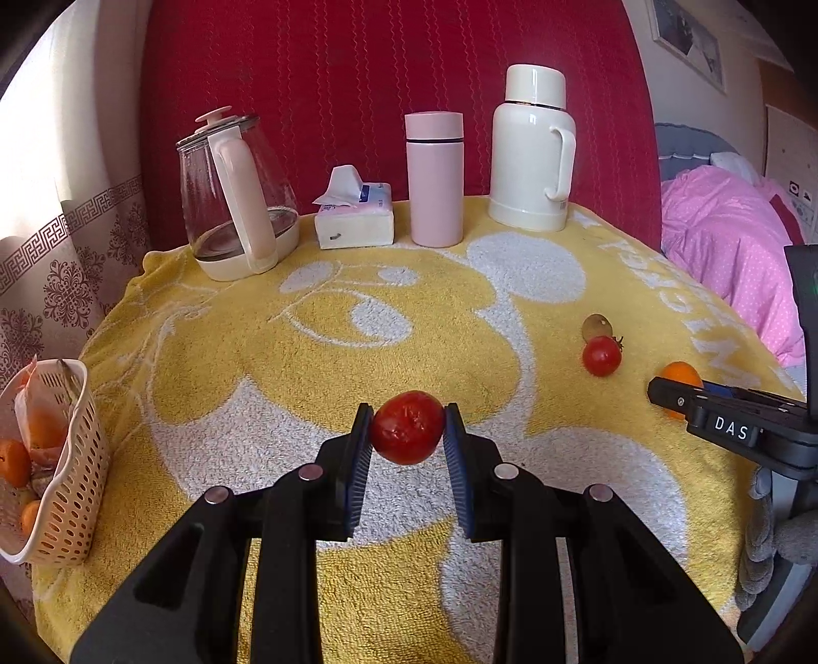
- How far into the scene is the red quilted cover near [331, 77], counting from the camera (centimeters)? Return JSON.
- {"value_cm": 58.7}
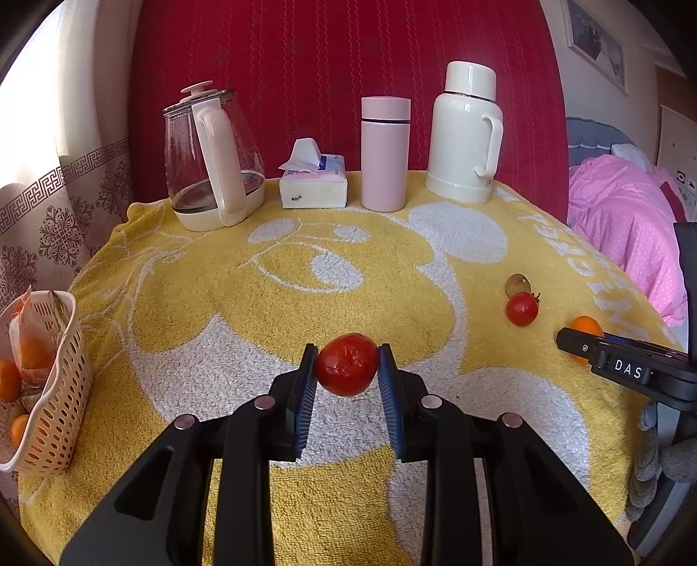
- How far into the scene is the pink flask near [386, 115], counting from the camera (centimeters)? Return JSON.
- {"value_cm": 27.7}
